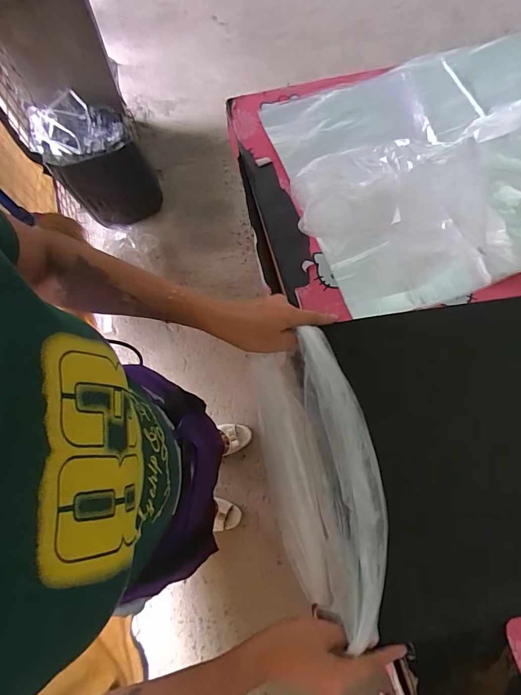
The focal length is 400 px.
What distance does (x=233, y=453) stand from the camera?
143.7 cm

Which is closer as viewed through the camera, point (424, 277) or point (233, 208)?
point (424, 277)

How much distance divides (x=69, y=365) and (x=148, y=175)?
1.39 m

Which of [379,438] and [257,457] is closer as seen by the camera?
[379,438]

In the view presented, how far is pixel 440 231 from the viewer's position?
0.63 meters

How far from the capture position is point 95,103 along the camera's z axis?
144.7cm

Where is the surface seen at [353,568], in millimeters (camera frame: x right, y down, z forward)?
(103, 247, 449)

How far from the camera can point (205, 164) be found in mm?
1874

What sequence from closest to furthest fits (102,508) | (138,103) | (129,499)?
1. (102,508)
2. (129,499)
3. (138,103)

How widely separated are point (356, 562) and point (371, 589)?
0.097 ft

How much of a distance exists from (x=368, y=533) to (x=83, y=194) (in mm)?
1467

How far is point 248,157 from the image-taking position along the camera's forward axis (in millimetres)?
707

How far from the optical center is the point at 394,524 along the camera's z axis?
56.9cm

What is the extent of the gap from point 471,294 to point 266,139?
0.44 metres

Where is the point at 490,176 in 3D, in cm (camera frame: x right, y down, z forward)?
(35.5, -26.5, 62.2)

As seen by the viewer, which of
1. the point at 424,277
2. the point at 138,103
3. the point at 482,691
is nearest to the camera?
the point at 482,691

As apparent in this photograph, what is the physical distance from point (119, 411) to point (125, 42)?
8.264ft

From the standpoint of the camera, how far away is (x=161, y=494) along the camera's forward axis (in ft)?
1.27

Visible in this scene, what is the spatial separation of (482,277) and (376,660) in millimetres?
530

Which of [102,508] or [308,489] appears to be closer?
[102,508]

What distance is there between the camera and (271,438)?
50.2 centimetres

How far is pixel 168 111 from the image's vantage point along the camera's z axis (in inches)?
76.64

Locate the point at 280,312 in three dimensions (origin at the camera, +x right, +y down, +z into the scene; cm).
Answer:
(2.4, -4.1, 47.5)
